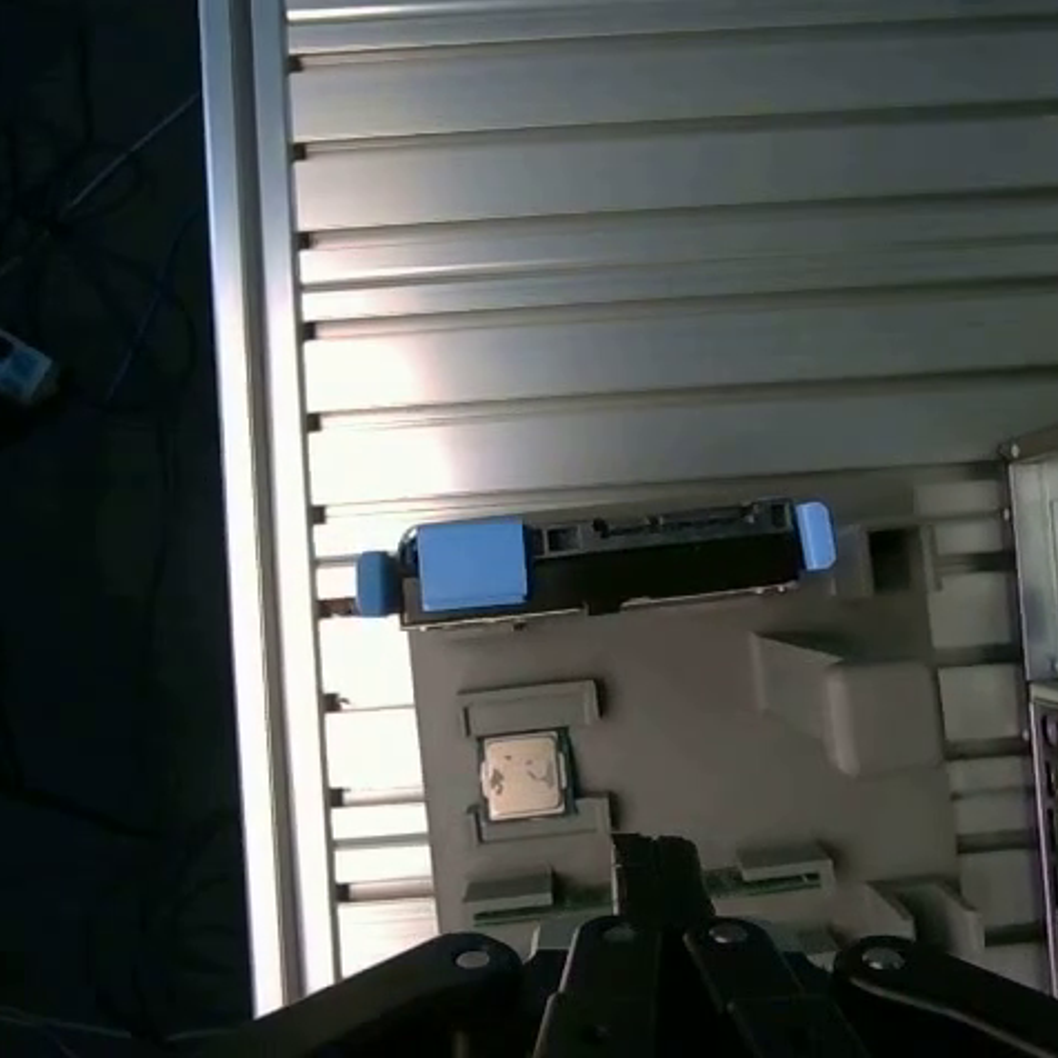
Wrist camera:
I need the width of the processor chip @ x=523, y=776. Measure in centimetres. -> That'd be about 3.7 centimetres.
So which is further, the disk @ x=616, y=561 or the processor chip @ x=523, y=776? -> That's the processor chip.
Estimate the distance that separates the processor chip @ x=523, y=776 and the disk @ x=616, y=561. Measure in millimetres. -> Roughly 166 millimetres.
